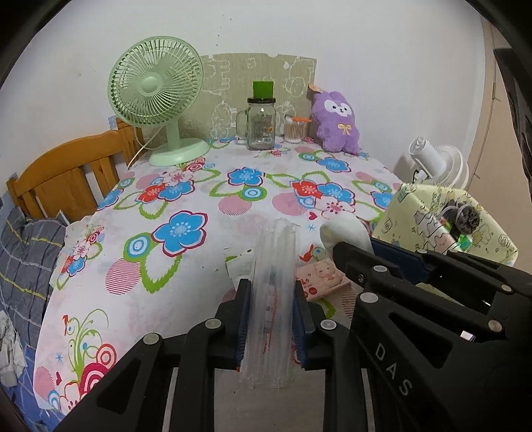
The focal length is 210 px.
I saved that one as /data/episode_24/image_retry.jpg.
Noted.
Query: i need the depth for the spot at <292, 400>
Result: I'd estimate 13 cm.
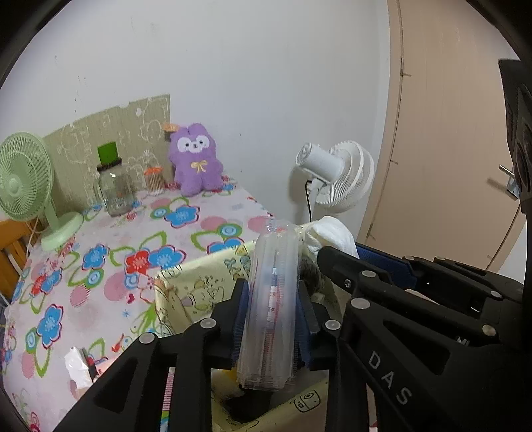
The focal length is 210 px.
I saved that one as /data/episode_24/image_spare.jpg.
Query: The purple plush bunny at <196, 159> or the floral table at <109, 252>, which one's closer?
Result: The floral table, I think.
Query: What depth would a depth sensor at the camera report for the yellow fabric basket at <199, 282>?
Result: 19 cm.
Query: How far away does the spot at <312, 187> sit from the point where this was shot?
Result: The spot at <312, 187> sits about 72 cm away.
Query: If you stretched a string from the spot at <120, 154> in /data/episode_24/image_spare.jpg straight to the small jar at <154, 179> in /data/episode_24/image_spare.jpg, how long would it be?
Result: 16 cm or so.
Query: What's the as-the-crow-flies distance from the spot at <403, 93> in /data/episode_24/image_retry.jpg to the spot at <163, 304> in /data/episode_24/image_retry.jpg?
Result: 98 cm or so.
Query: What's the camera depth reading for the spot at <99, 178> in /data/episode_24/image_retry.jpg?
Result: It's roughly 55 cm from the lens.
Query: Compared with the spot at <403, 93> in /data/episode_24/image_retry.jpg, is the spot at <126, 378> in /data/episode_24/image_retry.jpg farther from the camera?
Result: No
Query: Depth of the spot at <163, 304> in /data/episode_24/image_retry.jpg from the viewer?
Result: Maybe 19 cm.
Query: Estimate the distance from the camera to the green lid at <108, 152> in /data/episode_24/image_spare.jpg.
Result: The green lid at <108, 152> in /data/episode_24/image_spare.jpg sits about 35 cm away.
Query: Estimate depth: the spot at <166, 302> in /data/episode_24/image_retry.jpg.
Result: Roughly 19 cm from the viewpoint.
